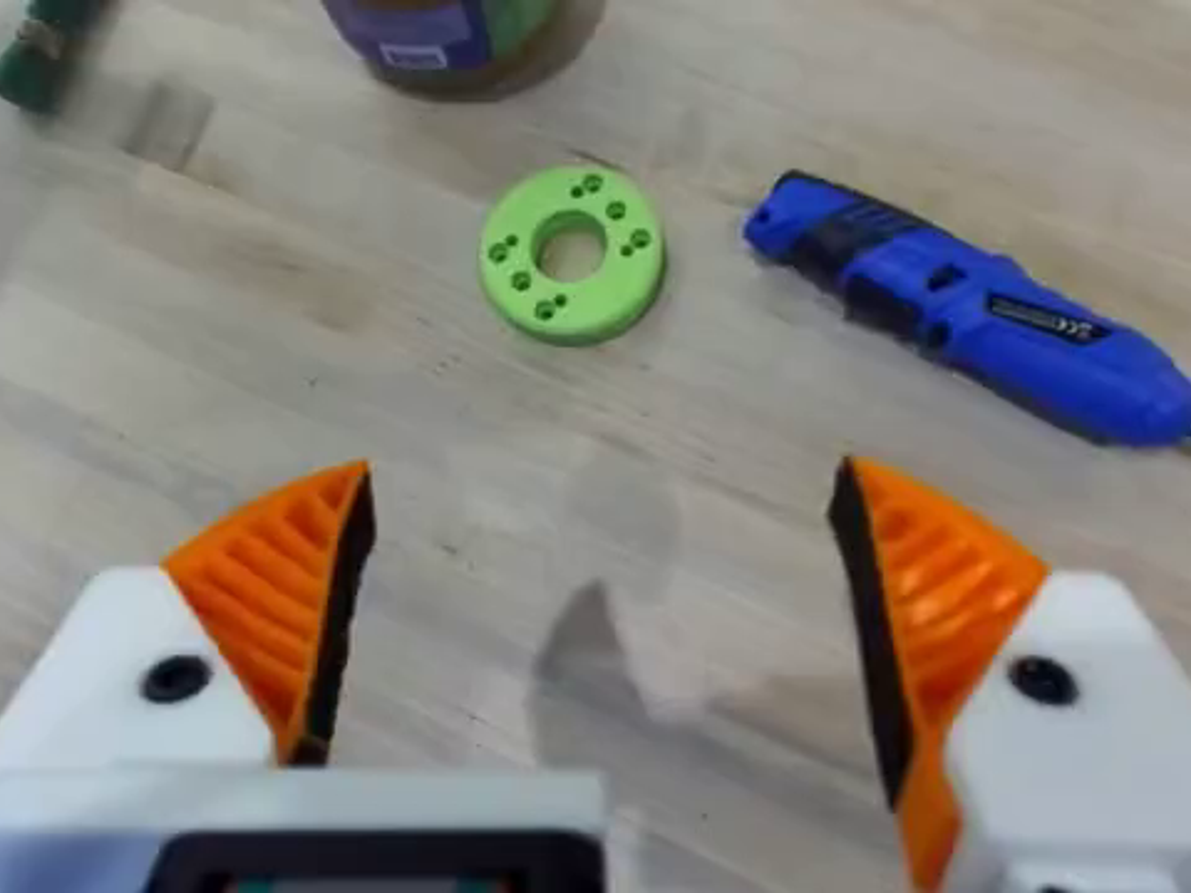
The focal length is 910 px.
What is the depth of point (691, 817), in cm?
39.0
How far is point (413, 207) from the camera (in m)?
0.474
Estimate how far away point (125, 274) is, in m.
0.482
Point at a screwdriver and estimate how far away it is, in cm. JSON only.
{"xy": [926, 286], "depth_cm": 39.3}
